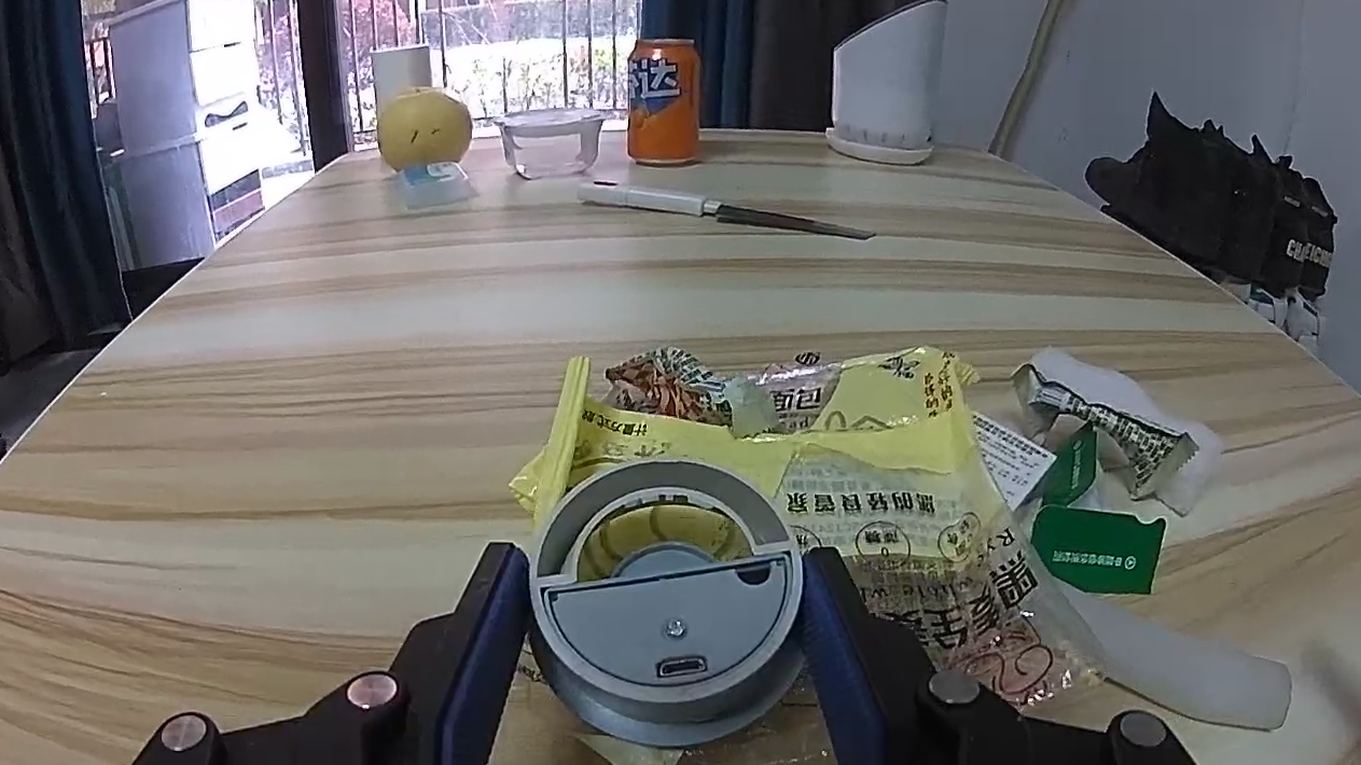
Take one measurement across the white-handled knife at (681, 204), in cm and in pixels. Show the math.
Real size ~ 19.6 cm
Edges: (577, 190), (857, 228)
Apparent size = sqrt((857 - 577)**2 + (228 - 190)**2) = 283 px
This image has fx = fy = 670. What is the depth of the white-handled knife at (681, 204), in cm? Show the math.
Distance = focal length * real size / apparent size = 670 * 19.6 / 283 = 46.4 cm
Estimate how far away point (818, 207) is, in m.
0.461
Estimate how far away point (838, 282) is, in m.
0.341
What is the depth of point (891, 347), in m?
0.282
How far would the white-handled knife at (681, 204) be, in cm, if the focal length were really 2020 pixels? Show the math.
Distance = focal length * real size / apparent size = 2020 * 19.6 / 283 = 139.9 cm
